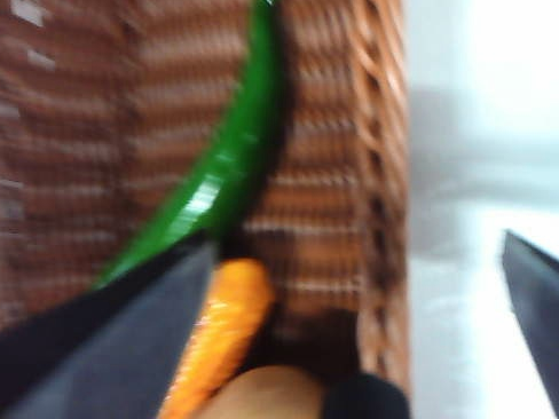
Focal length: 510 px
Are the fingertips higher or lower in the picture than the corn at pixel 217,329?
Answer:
Higher
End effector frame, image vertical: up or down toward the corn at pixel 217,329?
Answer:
Down
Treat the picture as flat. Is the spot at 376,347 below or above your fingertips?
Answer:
Below
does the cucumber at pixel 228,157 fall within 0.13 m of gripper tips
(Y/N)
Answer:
Y
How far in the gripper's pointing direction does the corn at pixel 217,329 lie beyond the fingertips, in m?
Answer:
About 0.025 m
